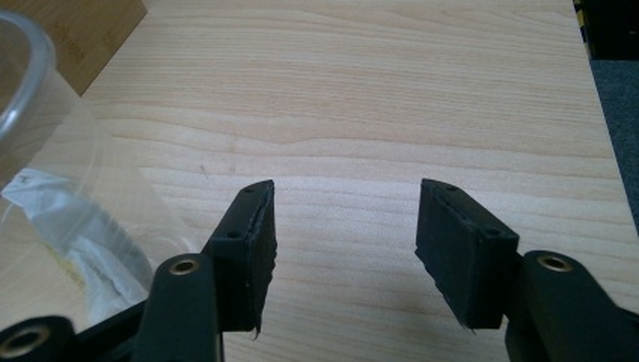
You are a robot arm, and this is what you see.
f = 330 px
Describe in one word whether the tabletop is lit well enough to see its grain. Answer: Yes
Give the 3D distance separating the spot at (83, 242) and point (342, 15). Answer: 19.3 centimetres
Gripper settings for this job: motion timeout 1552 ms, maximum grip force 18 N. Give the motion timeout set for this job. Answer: The motion timeout is 1552 ms.
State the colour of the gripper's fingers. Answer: Black
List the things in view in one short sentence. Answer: A clear plastic container with crumpled white material in it, two gripper fingers, a wooden tabletop, a brown wooden object and a bit of dark floor are in view.
